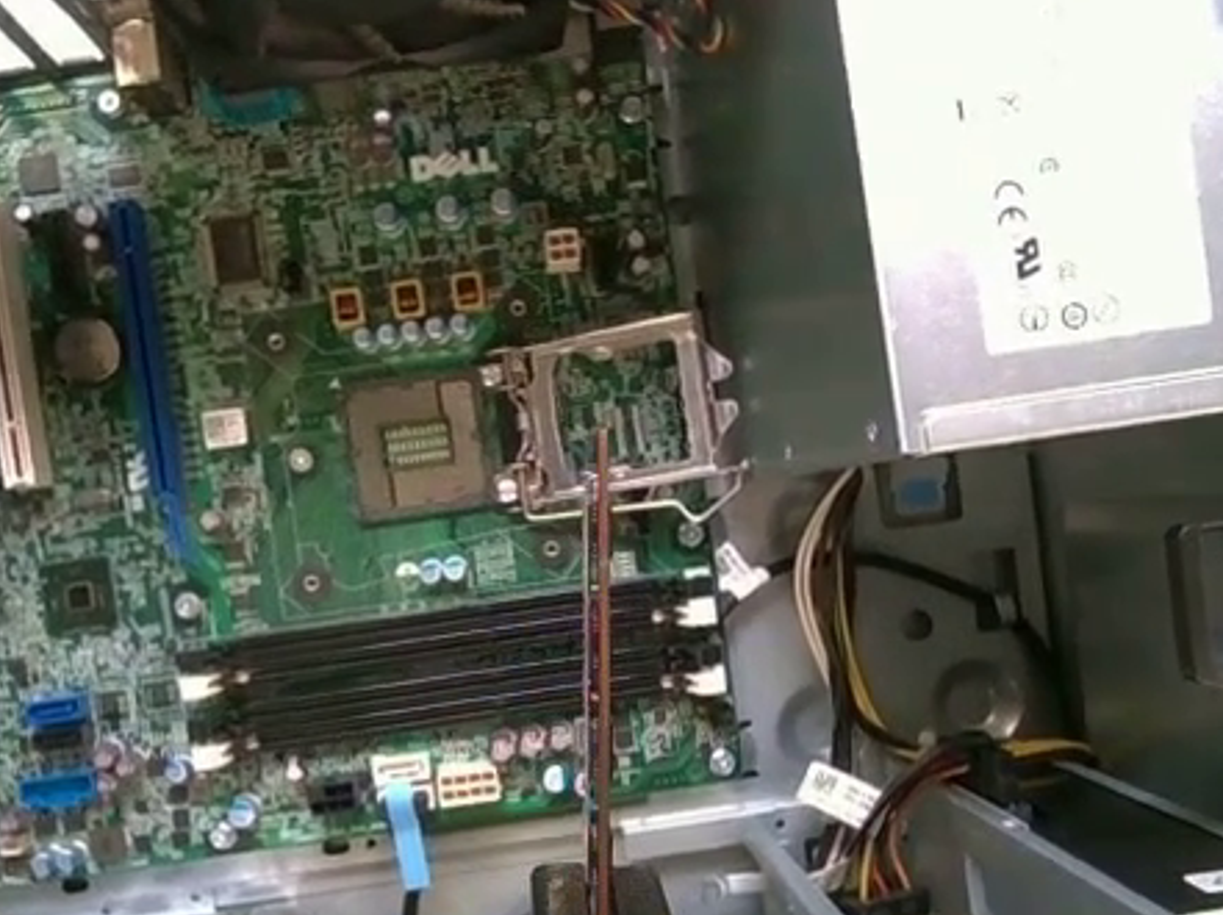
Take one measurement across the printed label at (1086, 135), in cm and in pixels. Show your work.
Physical size ≈ 4.2 cm
Edges: (964, 140), (1192, 132)
Apparent size = sqrt((1192 - 964)^2 + (140 - 132)^2) = 228 px
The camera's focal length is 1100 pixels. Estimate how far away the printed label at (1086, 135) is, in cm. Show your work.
Distance from the camera = focal length * physical size / apparent size = 1100 * 4.2 / 228 = 20.3 cm
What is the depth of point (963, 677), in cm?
35.5
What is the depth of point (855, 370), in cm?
21.7
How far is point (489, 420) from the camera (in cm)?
33.7
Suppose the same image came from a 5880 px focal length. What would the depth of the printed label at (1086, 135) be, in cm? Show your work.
Distance from the camera = focal length * physical size / apparent size = 5880 * 4.2 / 228 = 108.3 cm
